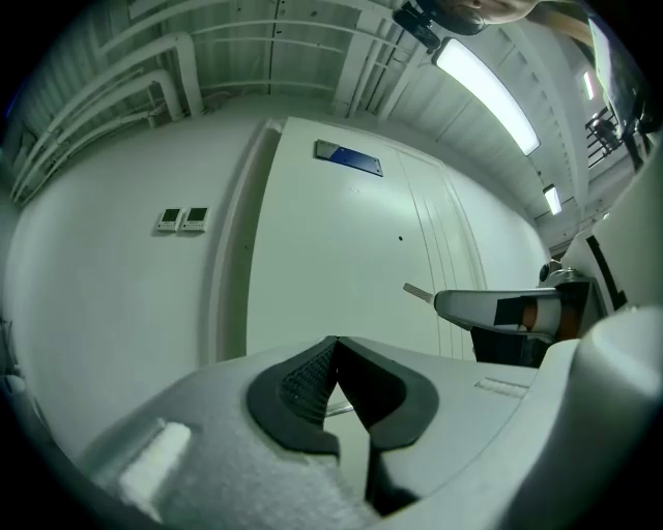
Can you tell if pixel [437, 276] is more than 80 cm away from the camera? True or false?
False.
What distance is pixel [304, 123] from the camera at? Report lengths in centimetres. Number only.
52.7
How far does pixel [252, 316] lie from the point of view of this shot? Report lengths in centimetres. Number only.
29.0
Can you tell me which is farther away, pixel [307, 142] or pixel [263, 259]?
pixel [307, 142]
